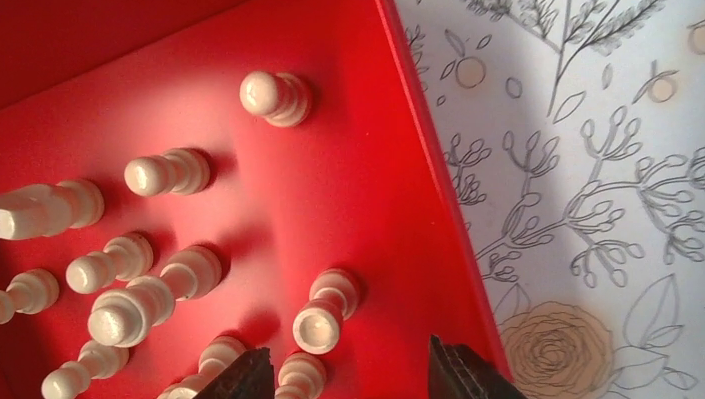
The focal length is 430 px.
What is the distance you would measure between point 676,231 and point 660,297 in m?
0.021

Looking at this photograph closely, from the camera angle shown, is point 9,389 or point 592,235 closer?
point 592,235

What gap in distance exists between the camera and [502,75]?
13.1 centimetres

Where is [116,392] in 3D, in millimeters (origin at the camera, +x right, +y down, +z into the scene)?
(-90, 73, 158)

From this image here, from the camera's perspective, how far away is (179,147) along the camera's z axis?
0.142 m

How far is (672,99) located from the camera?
12.5 centimetres

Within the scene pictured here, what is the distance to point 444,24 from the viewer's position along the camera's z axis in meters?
0.131

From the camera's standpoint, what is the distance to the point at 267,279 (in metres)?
0.144

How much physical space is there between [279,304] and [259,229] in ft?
0.087

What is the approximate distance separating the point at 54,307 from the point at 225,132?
94mm

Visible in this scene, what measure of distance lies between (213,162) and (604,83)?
0.122 meters

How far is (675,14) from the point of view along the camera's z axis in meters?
0.122

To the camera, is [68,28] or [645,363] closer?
[68,28]

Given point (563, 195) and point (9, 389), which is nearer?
point (563, 195)

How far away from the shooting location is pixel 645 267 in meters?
0.132

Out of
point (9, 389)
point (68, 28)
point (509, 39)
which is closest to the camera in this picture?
point (68, 28)

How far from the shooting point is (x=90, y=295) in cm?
15.3

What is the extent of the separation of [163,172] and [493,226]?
100 mm

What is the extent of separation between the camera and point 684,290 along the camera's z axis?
0.432 ft

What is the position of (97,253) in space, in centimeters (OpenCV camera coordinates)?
(-7.8, 1.7, 13.0)

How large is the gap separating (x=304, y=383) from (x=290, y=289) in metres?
0.031

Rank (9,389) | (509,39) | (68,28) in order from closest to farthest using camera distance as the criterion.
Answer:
1. (68,28)
2. (509,39)
3. (9,389)

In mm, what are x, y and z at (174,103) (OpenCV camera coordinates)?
(-57, -31, 139)
